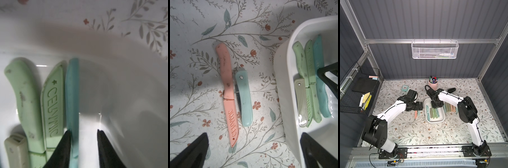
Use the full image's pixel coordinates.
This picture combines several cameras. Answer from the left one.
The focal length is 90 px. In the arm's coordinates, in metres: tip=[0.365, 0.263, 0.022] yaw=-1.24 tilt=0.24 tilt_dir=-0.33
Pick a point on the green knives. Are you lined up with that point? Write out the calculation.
Green knives: at (24, 94)
Going straight down, the gripper lands at: (85, 128)
Offset right in the picture ≈ -0.051 m
Offset up in the picture ≈ 0.046 m
Picture right, in the arm's axes = (cos(yaw), sin(yaw)) = (cos(-1.24), sin(-1.24)) = (0.325, -0.946)
Picture up, in the arm's axes = (-sin(yaw), cos(yaw)) = (0.946, 0.325)
Move = offset right × picture right + offset up × picture up = -0.051 × (0.325, -0.946) + 0.046 × (0.946, 0.325) = (0.027, 0.063) m
New position = tip + move = (0.365, 0.263) + (0.027, 0.063) = (0.392, 0.326) m
Length of the move = √(0.027² + 0.063²) = 0.069 m
Lined up (within 0.02 m)? 0.069 ≥ 0.02, so no
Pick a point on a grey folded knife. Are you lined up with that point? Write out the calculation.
Grey folded knife: at (16, 149)
Going straight down, the gripper lands at: (85, 128)
Offset right in the picture ≈ -0.065 m
Offset up in the picture ≈ -0.005 m
Picture right, in the arm's axes = (cos(yaw), sin(yaw)) = (cos(-1.24), sin(-1.24)) = (0.325, -0.946)
Picture up, in the arm's axes = (-sin(yaw), cos(yaw)) = (0.946, 0.325)
Move = offset right × picture right + offset up × picture up = -0.065 × (0.325, -0.946) + (-0.005) × (0.946, 0.325) = (-0.026, 0.060) m
New position = tip + move = (0.365, 0.263) + (-0.026, 0.060) = (0.339, 0.323) m
Length of the move = √((-0.026)² + 0.060²) = 0.065 m
Lined up (within 0.02 m)? 0.065 ≥ 0.02, so no
